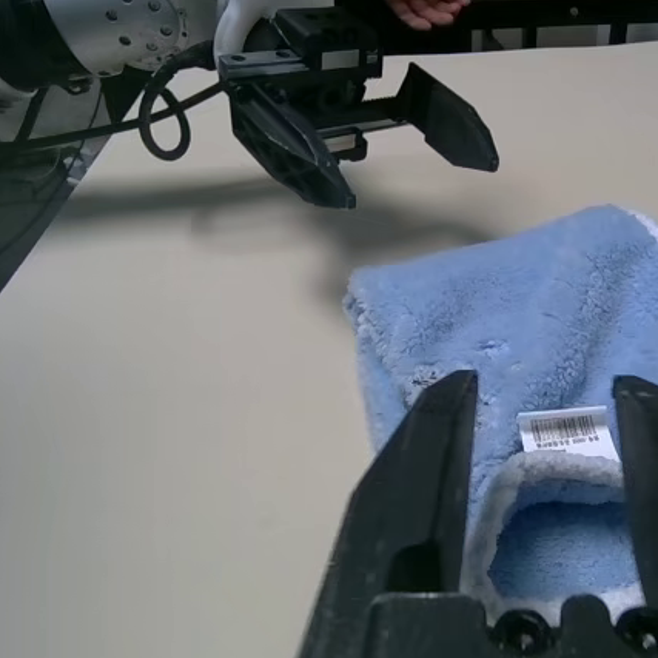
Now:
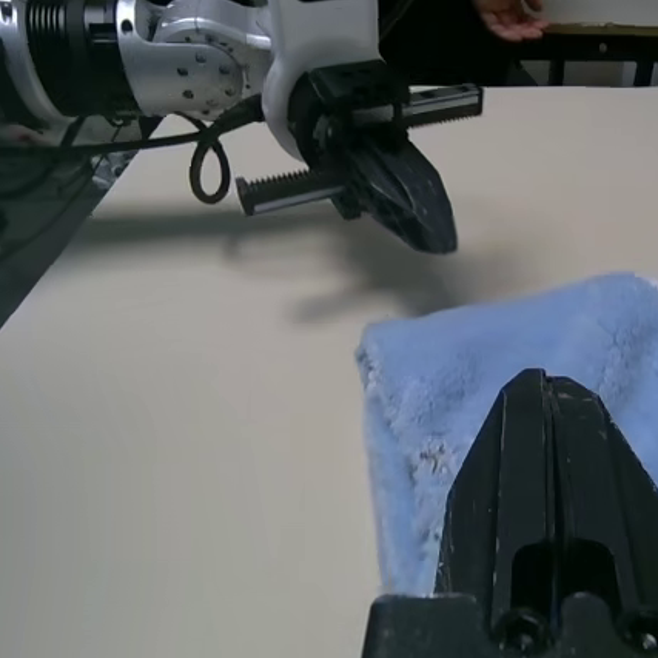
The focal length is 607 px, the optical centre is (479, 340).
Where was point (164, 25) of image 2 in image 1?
moved
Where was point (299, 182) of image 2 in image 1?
moved
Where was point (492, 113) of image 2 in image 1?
[464, 77]
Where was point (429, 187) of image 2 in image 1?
moved
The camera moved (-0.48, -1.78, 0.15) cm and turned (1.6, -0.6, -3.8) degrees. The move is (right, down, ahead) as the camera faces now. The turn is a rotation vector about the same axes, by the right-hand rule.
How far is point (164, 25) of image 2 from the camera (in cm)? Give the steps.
Match in image 1: it moved, so can't triangulate
Depth by eye ≈ 32.0 cm
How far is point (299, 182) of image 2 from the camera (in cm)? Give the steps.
Match in image 1: it moved, so can't triangulate
Depth by eye ≈ 29.3 cm
